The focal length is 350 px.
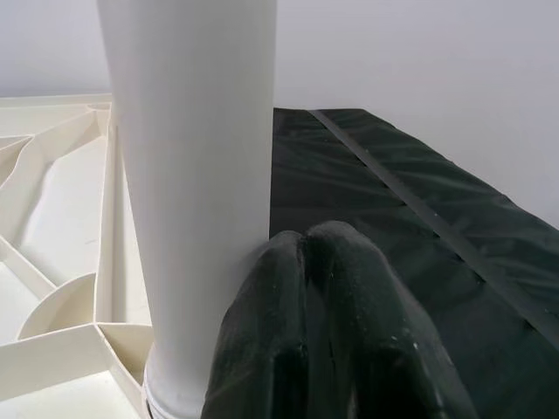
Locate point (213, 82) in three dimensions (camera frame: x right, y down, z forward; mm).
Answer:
(-13, -25, 70)

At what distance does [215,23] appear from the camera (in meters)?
0.07

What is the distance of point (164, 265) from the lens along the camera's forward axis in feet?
0.29

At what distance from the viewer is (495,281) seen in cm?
24.5

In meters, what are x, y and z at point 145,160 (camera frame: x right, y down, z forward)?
(-0.029, -0.010, 0.078)

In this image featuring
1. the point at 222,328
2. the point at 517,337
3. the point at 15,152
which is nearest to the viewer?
the point at 222,328

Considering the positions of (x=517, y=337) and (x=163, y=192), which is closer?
(x=163, y=192)

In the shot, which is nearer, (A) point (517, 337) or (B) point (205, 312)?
(B) point (205, 312)

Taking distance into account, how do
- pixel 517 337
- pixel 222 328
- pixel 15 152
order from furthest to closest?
pixel 15 152
pixel 517 337
pixel 222 328

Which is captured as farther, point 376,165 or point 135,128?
point 376,165

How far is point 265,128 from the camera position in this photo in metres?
0.08

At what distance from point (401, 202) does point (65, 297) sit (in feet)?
0.95

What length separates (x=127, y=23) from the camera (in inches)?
2.54

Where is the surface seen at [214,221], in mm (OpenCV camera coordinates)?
(-15, 4, 83)

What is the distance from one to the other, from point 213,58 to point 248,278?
4.5 cm

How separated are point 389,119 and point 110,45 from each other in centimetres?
54.8

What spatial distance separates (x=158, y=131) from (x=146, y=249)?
0.105ft

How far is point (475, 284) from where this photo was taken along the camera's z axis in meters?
0.24

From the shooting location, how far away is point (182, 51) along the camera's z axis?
0.219 feet

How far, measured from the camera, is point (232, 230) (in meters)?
0.09

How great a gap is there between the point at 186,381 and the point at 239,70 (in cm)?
8.8

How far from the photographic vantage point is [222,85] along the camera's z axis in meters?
0.07

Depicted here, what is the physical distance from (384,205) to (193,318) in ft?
0.91
